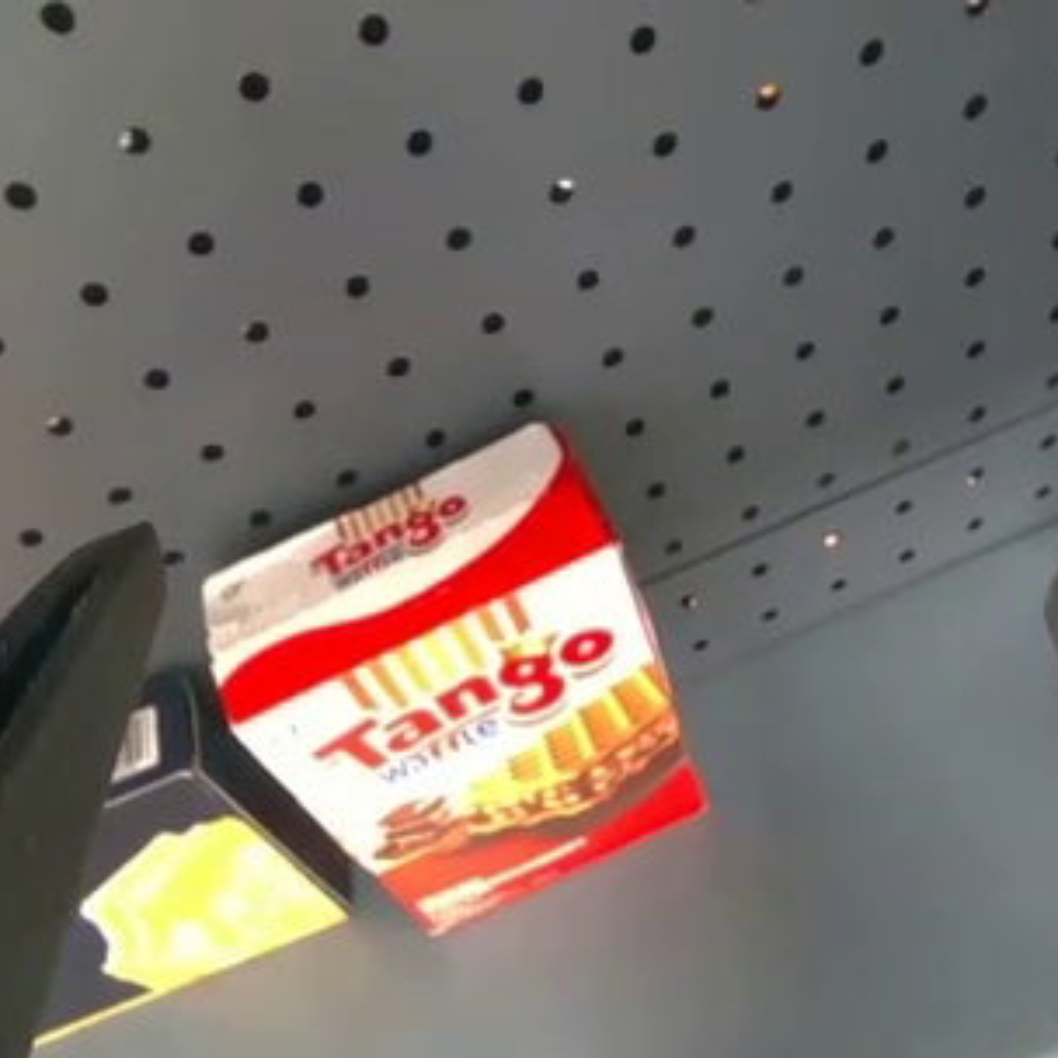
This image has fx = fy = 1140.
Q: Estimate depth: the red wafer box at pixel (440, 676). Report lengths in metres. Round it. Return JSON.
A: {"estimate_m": 0.27}
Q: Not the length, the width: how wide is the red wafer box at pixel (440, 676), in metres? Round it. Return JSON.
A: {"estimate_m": 0.10}
